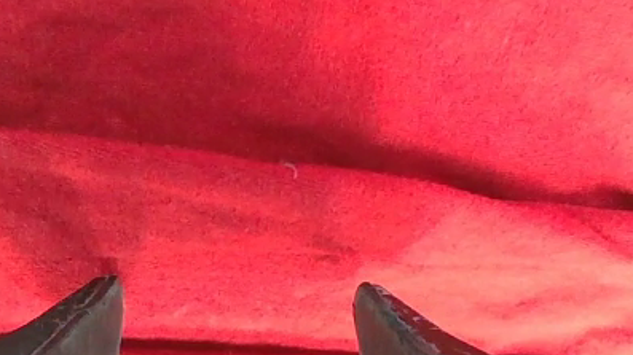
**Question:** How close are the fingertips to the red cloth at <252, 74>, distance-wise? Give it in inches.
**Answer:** It's 2.1 in.

